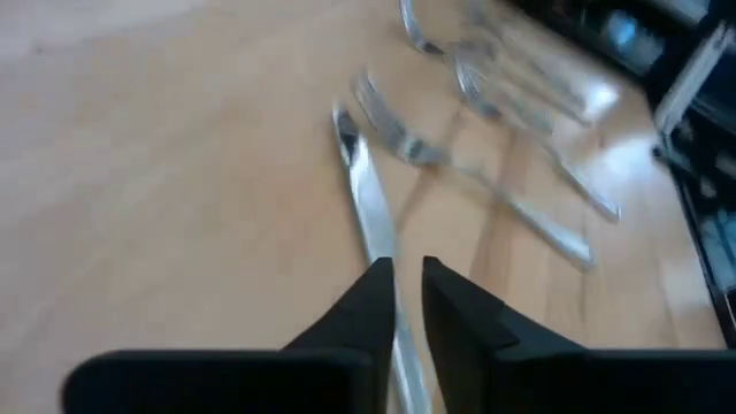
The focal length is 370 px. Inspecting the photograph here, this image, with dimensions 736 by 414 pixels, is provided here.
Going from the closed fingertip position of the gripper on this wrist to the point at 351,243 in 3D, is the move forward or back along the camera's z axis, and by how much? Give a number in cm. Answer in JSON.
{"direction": "forward", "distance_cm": 6.3}

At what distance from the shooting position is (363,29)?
31.6 cm

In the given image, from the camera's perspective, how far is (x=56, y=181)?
0.452 feet

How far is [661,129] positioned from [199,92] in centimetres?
52.6

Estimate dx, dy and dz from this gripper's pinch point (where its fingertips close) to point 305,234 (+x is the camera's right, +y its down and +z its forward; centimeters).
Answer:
(-3.9, -0.9, 5.6)

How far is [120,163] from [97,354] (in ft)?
0.26

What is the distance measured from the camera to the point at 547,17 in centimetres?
53.8

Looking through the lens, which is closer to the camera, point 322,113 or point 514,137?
point 322,113

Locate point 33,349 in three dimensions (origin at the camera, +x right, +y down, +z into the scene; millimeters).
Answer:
(-97, 40, 106)

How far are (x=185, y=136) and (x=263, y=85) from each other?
6.4 centimetres

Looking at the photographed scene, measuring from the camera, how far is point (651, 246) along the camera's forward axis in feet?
0.91

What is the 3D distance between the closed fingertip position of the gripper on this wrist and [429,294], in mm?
20

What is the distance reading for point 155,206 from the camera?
5.78 inches

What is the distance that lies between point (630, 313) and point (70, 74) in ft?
1.06

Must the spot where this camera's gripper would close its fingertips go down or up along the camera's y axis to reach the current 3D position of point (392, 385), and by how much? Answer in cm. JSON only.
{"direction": "down", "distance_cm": 4.6}

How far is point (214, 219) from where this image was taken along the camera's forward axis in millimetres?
153

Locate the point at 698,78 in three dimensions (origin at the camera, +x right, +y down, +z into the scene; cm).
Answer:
(42.4, -17.1, 47.7)

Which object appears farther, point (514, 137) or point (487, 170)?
point (514, 137)

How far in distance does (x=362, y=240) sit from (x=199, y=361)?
0.14m

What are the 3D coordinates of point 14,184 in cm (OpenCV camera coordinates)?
(-12.7, -0.9, 13.1)

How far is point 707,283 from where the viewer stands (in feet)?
0.90

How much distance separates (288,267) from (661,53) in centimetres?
64.4

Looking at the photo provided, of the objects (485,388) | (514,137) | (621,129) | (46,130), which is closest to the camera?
(485,388)

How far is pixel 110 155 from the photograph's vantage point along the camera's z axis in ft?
0.50

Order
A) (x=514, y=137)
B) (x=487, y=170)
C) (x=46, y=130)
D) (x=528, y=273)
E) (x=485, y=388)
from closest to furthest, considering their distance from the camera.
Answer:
(x=485, y=388) < (x=46, y=130) < (x=528, y=273) < (x=487, y=170) < (x=514, y=137)

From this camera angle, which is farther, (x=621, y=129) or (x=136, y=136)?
(x=621, y=129)

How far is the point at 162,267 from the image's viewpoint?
134mm
